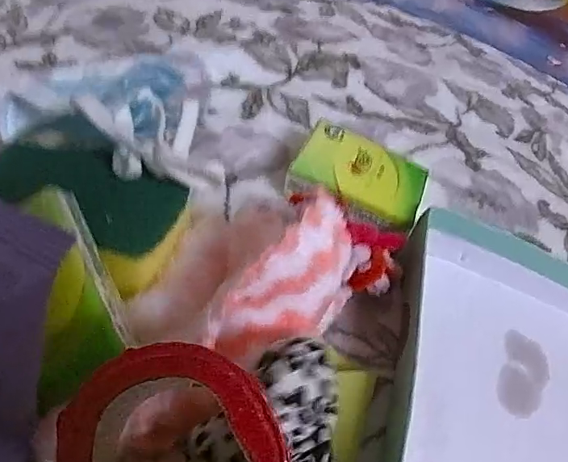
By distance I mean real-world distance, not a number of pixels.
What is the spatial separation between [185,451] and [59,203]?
8.8cm

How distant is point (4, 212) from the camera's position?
12.2 centimetres

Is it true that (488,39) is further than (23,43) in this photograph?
Yes

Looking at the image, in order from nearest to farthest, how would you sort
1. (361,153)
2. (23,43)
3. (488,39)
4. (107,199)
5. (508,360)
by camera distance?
(107,199) → (508,360) → (361,153) → (23,43) → (488,39)

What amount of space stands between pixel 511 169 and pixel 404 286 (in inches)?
6.61

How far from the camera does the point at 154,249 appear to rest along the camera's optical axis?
0.167 meters

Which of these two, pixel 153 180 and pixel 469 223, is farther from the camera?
pixel 469 223

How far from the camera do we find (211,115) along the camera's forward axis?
0.286 metres

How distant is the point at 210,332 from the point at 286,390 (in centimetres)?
2.8

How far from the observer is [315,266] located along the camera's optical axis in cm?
15.5

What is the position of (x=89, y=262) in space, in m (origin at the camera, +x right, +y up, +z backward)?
(-0.059, -0.009, -0.144)

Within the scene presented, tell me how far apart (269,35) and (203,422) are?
311 mm

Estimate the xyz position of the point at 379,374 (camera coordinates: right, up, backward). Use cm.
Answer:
(4.1, -5.7, -19.9)

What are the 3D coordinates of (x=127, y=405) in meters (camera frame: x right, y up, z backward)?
(-0.035, -0.039, -0.103)

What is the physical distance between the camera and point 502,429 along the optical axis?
19.2 cm

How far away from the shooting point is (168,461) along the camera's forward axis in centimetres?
13.7

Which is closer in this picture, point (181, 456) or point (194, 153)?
point (181, 456)

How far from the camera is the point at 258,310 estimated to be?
145mm

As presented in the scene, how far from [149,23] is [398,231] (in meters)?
0.253

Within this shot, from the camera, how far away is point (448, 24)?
458mm

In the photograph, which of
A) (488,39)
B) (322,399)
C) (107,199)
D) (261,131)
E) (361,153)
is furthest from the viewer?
(488,39)

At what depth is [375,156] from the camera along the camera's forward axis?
0.252 meters

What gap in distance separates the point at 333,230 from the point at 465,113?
0.237 m
